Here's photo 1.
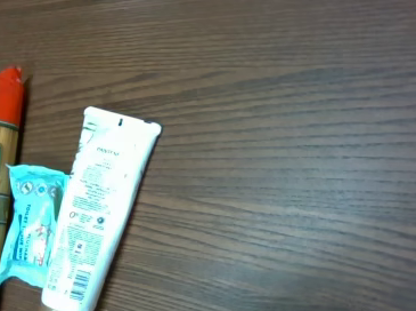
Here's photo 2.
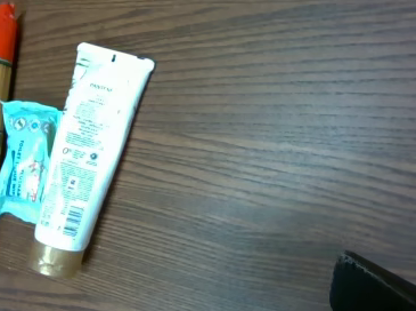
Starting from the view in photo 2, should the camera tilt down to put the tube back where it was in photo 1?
no
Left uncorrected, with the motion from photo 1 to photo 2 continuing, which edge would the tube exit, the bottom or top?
top
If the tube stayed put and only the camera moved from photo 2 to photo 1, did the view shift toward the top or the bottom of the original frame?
the top
